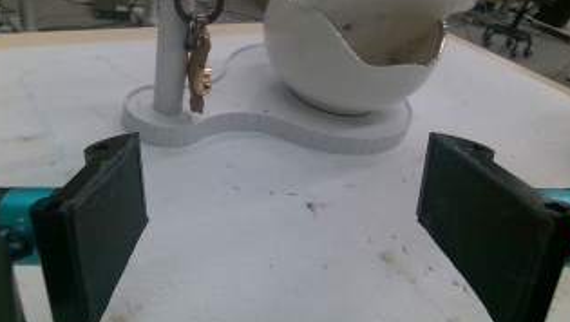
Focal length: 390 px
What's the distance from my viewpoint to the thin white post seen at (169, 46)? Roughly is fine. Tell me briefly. Looks like 236 millimetres.
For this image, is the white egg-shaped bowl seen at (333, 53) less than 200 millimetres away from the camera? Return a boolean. False
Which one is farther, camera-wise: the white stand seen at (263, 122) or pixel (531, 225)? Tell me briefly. It would be the white stand seen at (263, 122).
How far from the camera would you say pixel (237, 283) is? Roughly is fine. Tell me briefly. Its depth is about 188 millimetres.
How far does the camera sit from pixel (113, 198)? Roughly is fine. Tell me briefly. It's roughly 80 millimetres from the lens.
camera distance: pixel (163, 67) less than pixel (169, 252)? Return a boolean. False
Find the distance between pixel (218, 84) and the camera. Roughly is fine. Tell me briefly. About 312 millimetres from the camera.
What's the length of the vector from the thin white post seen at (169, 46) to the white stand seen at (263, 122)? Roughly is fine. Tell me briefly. The distance is about 89 millimetres.
